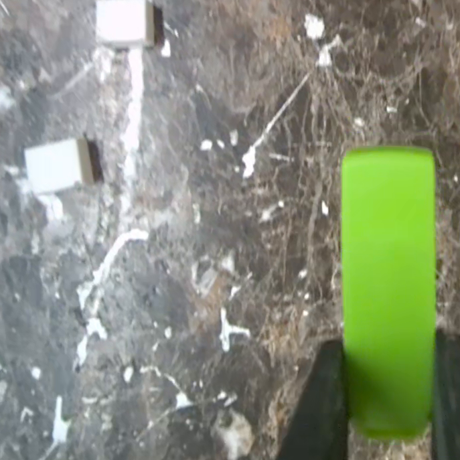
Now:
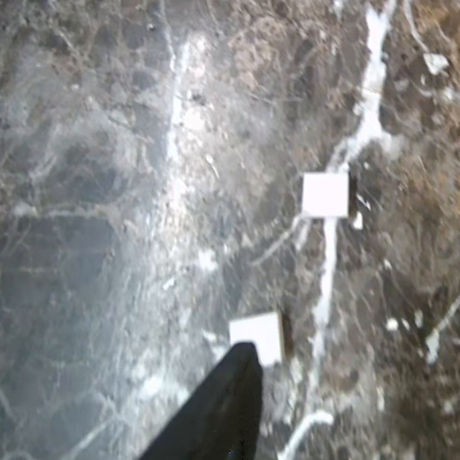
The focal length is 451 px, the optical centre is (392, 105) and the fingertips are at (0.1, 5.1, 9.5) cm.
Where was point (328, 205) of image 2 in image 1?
[123, 30]
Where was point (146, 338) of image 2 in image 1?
out of view
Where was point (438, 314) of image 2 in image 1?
[254, 132]
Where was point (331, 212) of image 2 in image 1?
[127, 37]
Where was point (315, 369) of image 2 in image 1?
[127, 192]
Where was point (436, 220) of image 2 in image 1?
[250, 43]
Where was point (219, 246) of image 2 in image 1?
[14, 82]
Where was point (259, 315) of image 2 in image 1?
[56, 142]
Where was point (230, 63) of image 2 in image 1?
out of view
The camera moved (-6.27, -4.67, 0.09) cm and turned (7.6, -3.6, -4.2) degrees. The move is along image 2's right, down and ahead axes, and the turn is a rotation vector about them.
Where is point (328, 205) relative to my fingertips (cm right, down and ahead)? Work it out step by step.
Same point in image 1: (123, 30)
Lens distortion: small
Corrected for the turn = (123, 30) rotated by (-7.6, 3.6, 4.2) degrees = (168, 74)
Shift in x = 168 - 328 = -160 px
Pixels from centre = 168 - 392 = -224 px
Depth = (focal length * move right - pixels from centre * move ahead) / shift = (451 * (-6.27) - (-224) * 0.09) / (-160) = (-2827.77 - (-20.16)) / (-160) = -2807.61 / (-160) = 17.5 cm
Right of the camera: about -2.5 cm
Down from the camera: about 3.6 cm
Offset = (right, down, depth) - fingertips = (-2.5, 3.6, 17.5) - (0.1, 5.1, 9.5) = (-2.6, -1.5, 8.0) cm
Between the fingers? no
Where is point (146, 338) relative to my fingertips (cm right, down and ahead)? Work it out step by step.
Same point in image 1: out of view, so can't triangulate
Depth by eye: about 16.8 cm
Right of the camera: about -9.2 cm
Down from the camera: about 8.1 cm
Offset = (right, down, depth) - fingertips = (-9.2, 8.1, 16.8) - (0.1, 5.1, 9.5) = (-9.3, 3.0, 7.3) cm
Between the fingers? no
